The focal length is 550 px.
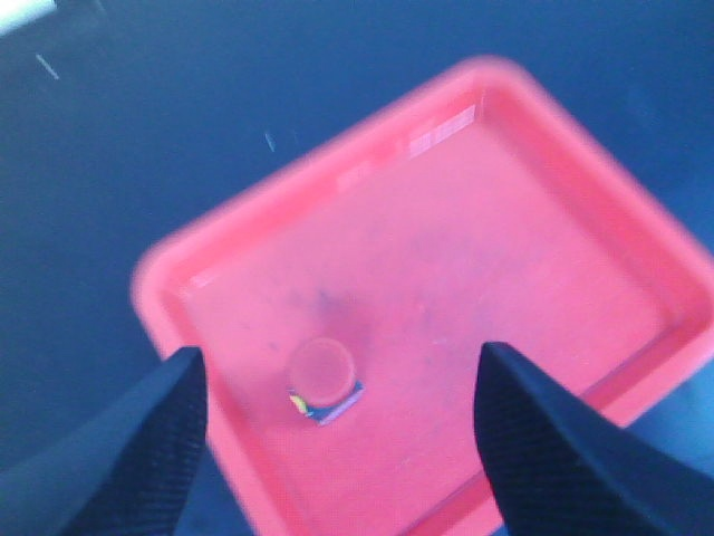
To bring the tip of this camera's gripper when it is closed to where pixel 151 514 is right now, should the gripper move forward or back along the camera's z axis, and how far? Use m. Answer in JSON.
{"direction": "back", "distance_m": 0.034}

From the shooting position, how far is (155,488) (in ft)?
0.29

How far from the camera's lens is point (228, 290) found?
0.41 m

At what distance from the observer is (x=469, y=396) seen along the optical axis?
36.7 centimetres

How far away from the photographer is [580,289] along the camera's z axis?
39.4cm

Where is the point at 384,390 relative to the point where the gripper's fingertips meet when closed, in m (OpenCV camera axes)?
(0.027, 0.069, 0.250)

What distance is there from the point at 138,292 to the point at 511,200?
28.4cm

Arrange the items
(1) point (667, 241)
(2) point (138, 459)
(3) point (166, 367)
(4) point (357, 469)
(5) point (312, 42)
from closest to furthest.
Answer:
(2) point (138, 459)
(3) point (166, 367)
(4) point (357, 469)
(1) point (667, 241)
(5) point (312, 42)

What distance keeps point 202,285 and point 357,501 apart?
18.5 cm

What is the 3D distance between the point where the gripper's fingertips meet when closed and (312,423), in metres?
0.26

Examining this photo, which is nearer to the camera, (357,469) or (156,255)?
(357,469)

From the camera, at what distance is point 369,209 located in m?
0.43

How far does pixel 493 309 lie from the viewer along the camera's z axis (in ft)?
1.28

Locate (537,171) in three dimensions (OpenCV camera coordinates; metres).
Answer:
(0.152, -0.057, 0.436)

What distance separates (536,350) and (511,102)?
0.19 meters

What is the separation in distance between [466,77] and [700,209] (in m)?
0.20

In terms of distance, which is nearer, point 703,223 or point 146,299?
point 146,299

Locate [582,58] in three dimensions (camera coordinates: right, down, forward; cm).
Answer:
(20.9, -16.2, 48.6)

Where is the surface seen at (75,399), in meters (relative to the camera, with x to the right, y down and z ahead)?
(-0.187, 0.108, 0.384)

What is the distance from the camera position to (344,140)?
16.71 inches

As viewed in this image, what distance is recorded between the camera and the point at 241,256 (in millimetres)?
417

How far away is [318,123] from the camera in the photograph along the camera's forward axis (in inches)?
18.56

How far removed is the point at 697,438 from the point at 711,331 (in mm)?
70

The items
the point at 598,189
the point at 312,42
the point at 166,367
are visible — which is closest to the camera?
the point at 166,367

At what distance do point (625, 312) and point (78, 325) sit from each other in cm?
39.2

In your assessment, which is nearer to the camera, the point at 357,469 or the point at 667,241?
the point at 357,469

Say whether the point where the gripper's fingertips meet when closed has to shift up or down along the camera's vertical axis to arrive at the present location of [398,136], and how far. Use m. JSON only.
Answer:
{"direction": "up", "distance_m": 0.114}
